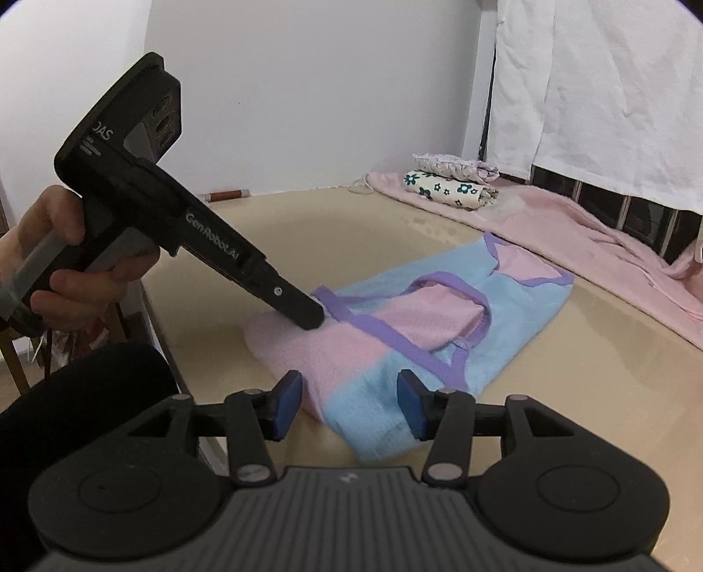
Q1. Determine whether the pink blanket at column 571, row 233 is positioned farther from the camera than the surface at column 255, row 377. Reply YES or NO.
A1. YES

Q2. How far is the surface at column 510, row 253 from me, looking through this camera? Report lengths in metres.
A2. Approximately 0.405 m

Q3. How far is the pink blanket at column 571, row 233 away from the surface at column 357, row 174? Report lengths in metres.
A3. Approximately 0.475 m

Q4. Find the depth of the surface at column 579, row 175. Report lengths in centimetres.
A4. Approximately 57.0 cm

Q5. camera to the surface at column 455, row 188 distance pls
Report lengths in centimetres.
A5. Approximately 56.0 cm

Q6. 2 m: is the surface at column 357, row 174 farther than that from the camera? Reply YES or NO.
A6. NO

